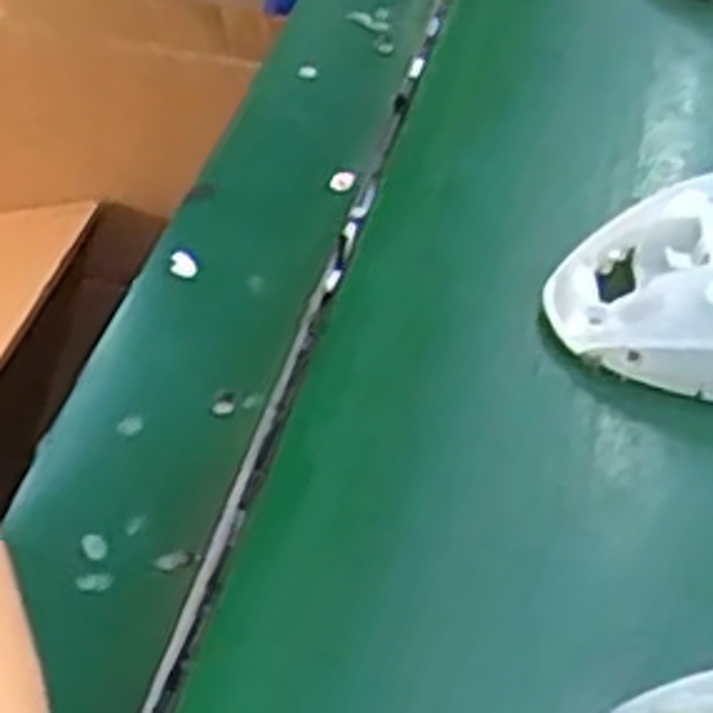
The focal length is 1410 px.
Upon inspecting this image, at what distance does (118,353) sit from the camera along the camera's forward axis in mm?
376

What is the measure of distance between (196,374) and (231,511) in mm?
48

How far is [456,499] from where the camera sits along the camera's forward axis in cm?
35.2

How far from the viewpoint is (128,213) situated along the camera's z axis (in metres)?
0.867

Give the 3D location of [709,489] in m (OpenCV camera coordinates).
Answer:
(0.089, 0.033, 0.356)

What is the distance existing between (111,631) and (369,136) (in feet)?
0.653

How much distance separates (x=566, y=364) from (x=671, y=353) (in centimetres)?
2.9

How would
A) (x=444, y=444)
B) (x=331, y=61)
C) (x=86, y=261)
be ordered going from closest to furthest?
1. (x=444, y=444)
2. (x=331, y=61)
3. (x=86, y=261)

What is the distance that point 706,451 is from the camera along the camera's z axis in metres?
0.364

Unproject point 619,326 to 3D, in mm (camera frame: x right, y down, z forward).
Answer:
(69, -8, 372)

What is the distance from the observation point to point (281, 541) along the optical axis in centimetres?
34.8

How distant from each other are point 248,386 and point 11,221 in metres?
0.589

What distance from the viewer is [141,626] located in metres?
0.309

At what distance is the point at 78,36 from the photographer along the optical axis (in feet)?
2.636

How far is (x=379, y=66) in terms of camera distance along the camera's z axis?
484 millimetres

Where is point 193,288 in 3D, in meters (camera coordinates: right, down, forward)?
(-0.046, -0.019, 0.397)

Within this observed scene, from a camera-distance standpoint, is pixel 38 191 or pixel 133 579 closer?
pixel 133 579

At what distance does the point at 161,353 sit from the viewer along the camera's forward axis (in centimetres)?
37.5

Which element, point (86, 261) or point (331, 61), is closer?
point (331, 61)

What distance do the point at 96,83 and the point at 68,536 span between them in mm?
540

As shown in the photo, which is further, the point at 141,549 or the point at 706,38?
the point at 706,38

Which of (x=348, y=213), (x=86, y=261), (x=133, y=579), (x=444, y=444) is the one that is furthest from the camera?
(x=86, y=261)

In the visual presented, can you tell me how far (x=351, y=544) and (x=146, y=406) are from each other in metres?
0.063
